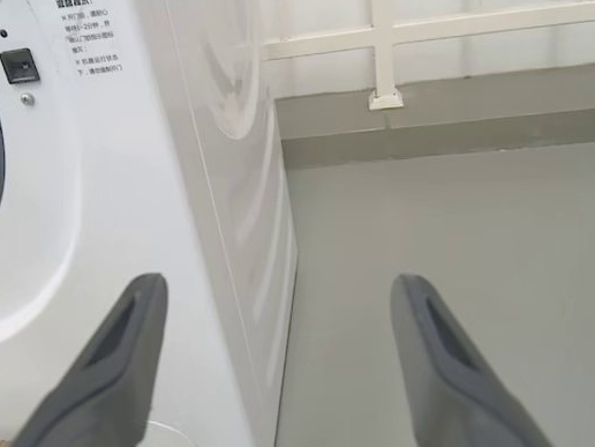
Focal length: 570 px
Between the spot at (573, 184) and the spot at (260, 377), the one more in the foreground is the spot at (260, 377).
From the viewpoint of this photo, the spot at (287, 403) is 635 mm away.
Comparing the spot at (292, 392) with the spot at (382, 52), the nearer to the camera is the spot at (292, 392).
